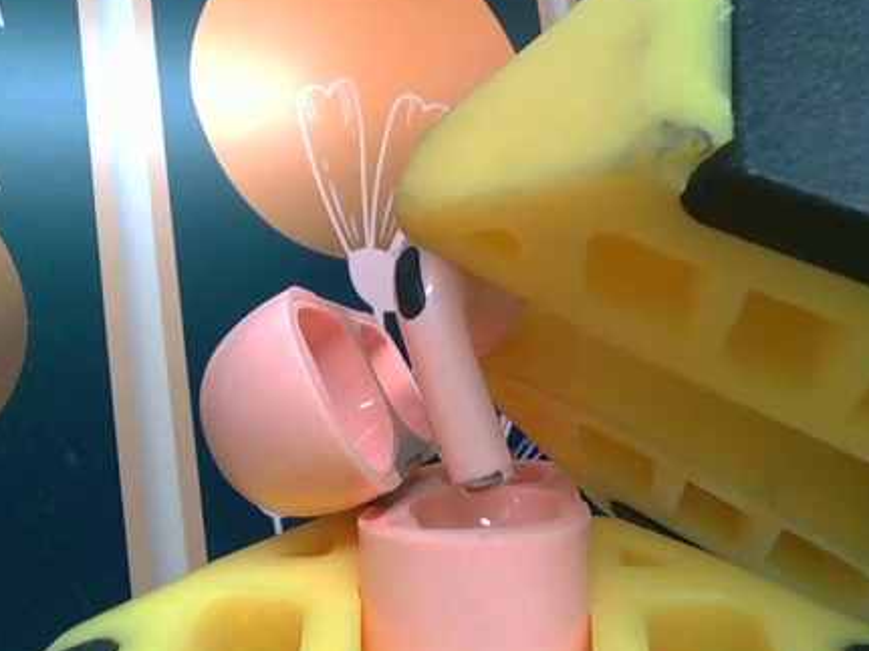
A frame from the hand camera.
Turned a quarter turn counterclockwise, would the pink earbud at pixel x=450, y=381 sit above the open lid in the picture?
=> Yes.
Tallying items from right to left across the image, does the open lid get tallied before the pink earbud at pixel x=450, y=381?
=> No.
